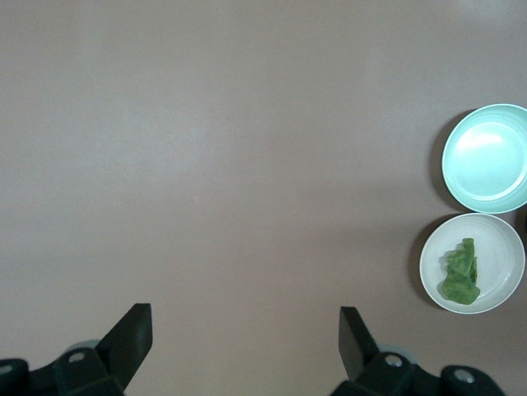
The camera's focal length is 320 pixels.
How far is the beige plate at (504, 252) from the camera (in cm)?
64.0
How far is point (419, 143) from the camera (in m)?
0.599
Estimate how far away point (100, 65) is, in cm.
58.7
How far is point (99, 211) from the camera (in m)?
0.621
